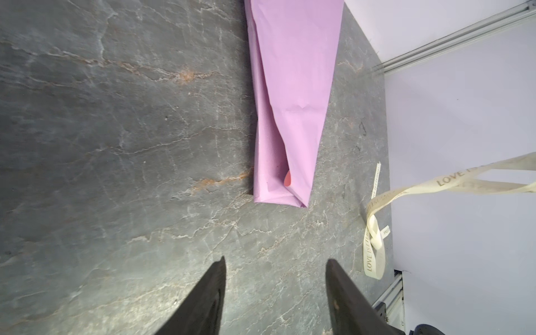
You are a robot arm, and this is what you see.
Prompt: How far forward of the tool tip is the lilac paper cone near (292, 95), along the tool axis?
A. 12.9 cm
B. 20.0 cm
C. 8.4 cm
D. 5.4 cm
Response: B

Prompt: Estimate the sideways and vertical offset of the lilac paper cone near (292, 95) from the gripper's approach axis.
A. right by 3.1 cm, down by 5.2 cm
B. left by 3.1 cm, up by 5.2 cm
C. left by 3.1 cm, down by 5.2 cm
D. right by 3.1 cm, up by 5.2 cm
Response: D

